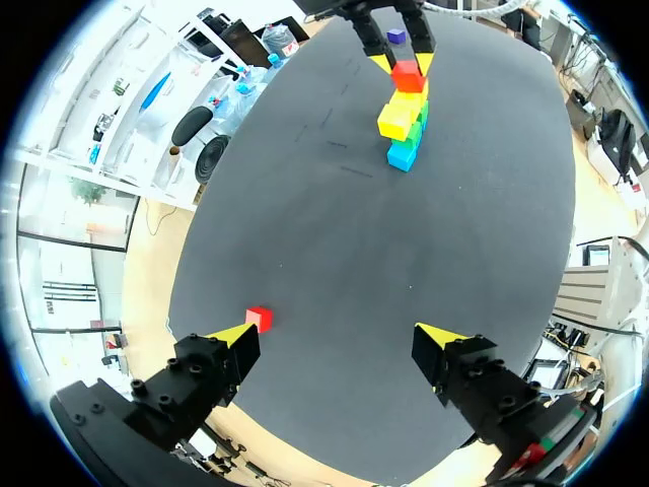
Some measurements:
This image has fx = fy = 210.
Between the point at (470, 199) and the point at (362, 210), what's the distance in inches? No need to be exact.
6 inches
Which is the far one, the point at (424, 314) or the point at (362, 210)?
the point at (362, 210)
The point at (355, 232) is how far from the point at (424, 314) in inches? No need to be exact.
6 inches
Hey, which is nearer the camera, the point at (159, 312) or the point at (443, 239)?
the point at (443, 239)
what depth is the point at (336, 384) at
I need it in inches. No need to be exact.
11 inches
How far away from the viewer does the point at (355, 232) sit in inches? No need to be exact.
11 inches
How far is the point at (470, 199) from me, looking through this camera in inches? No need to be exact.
10 inches
